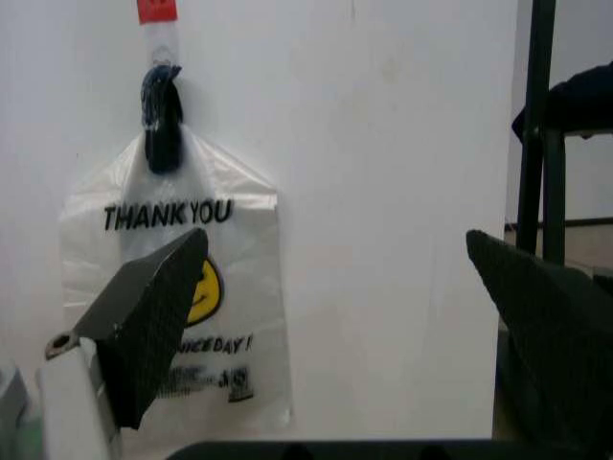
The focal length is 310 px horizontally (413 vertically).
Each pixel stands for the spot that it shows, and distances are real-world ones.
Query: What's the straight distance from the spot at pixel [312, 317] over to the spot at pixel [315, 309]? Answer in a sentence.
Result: It's about 1.1 cm.
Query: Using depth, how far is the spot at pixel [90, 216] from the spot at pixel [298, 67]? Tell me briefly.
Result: Estimated: 31.7 cm.
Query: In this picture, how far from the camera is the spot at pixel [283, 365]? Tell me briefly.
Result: Around 47.6 cm.
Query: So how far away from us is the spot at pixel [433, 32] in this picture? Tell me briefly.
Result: Close to 43.9 cm.
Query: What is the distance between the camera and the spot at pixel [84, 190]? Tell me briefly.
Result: About 41.9 cm from the camera.
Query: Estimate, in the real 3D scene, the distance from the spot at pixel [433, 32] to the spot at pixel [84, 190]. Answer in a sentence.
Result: That's roughly 51.2 cm.
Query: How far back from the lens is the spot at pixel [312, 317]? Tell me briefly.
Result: 47.9 cm.
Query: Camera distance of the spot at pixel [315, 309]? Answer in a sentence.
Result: It's about 47.8 cm away.
